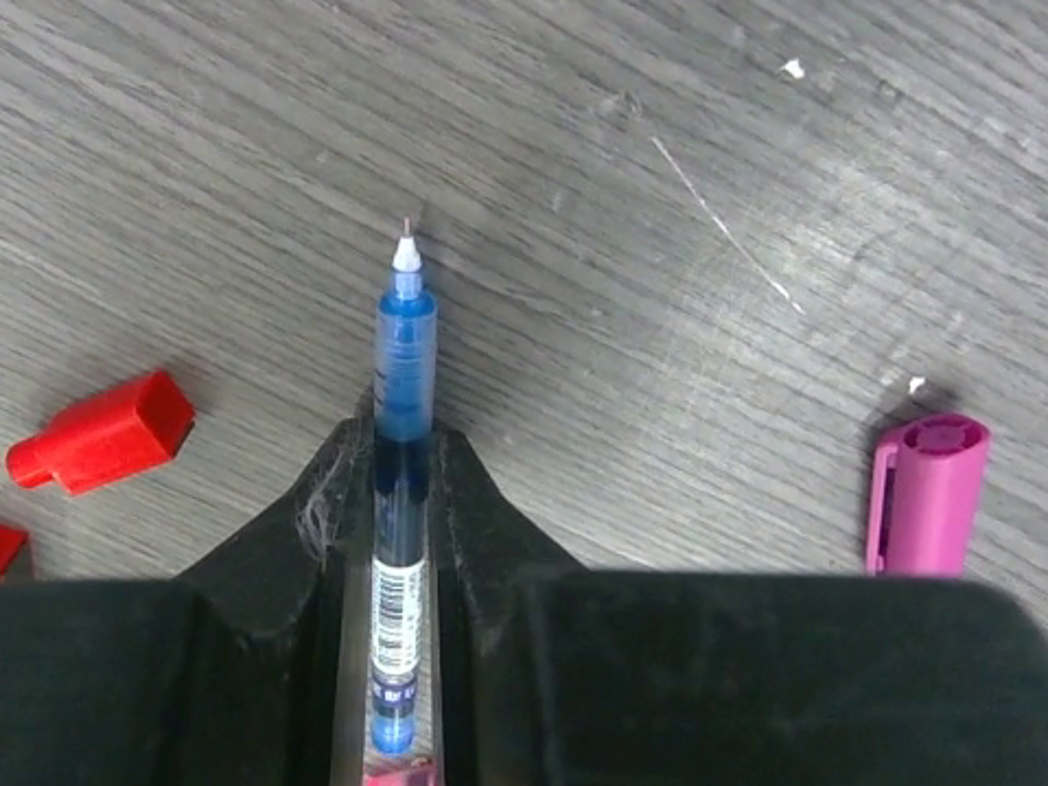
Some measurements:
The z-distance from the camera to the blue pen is 5.0in.
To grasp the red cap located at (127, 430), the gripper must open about 0.6in.
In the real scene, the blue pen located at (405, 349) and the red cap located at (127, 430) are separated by 1.9in, point to point.
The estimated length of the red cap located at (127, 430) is 1.4in.
